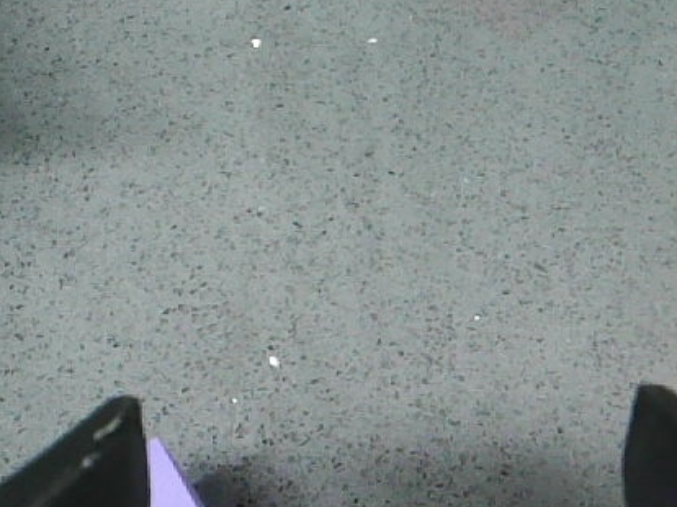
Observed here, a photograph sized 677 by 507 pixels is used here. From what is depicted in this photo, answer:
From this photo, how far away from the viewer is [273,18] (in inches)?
16.12

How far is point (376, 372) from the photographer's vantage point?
31.8cm

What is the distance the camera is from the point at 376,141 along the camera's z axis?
37.2 cm

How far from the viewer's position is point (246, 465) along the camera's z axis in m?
0.302

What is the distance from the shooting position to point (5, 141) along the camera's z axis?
37.4cm

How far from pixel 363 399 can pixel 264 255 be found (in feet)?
0.249

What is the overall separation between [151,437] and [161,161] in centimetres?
12.6

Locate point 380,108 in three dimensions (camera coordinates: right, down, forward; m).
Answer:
(0.020, -0.069, 0.381)

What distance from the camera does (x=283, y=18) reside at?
16.12 inches

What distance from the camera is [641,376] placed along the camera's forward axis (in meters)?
0.314

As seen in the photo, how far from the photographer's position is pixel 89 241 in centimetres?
34.8

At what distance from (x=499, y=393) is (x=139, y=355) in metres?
0.142

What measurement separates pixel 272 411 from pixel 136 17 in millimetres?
218

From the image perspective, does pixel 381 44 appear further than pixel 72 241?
Yes

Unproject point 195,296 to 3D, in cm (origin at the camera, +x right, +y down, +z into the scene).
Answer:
(-5.8, 1.8, 33.5)

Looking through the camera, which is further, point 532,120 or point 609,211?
point 532,120

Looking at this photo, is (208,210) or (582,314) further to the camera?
(208,210)

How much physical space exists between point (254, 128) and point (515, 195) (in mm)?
125

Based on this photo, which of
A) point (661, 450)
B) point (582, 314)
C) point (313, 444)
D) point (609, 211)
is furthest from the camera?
point (609, 211)

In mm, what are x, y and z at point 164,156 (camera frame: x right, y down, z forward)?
(-79, -44, 369)

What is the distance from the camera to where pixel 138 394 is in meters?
0.315

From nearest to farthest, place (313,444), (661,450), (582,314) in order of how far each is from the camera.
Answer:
(661,450)
(313,444)
(582,314)

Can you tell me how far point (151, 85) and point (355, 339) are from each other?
0.163m
